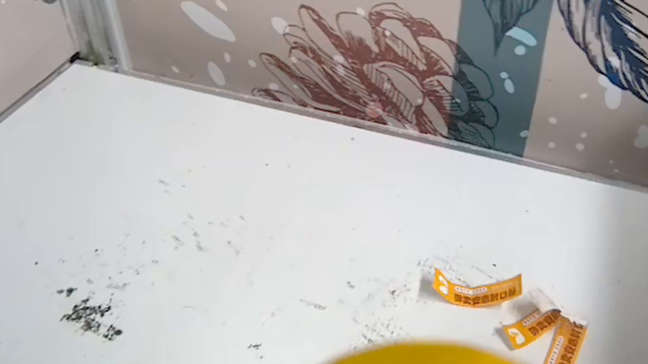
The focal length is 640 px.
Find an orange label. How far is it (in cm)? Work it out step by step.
Location: (488, 294)
Opposite edges: (434, 286), (520, 293)
Span in pixels = √((520 − 434)² + (293 − 286)²) = 86 px
Actual span ≈ 6.7 cm
Distance = focal length × actual span / span in pixels = 640 × 6.7 / 86 = 49.9 cm
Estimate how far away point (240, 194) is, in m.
0.576
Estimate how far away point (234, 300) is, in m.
0.490
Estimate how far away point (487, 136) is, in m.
0.702
